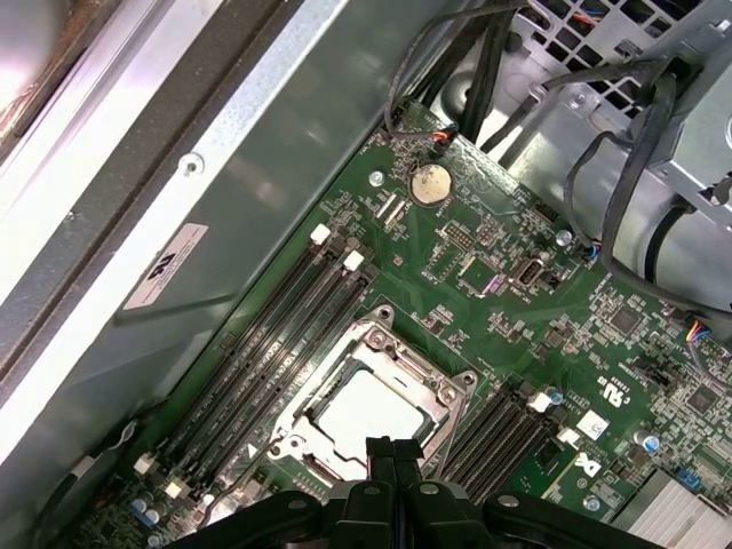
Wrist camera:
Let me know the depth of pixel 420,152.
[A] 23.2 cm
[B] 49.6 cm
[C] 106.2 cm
[A]
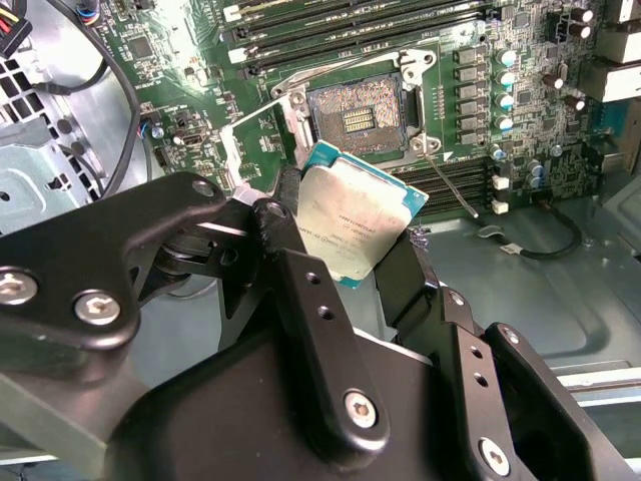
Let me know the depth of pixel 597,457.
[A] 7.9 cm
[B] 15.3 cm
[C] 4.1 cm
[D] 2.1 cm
[A]
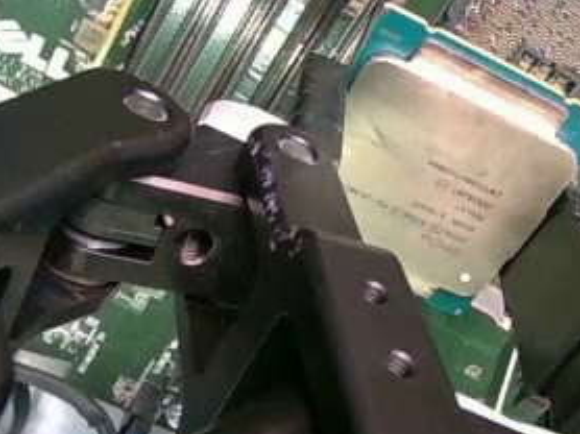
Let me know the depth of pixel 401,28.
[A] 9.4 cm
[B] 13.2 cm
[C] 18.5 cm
[B]
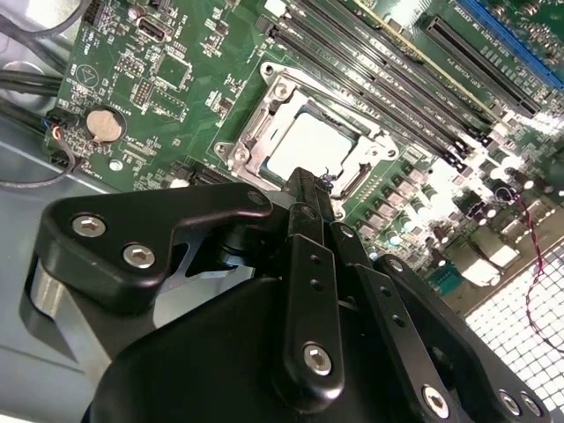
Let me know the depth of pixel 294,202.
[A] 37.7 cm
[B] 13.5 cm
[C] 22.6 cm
[B]
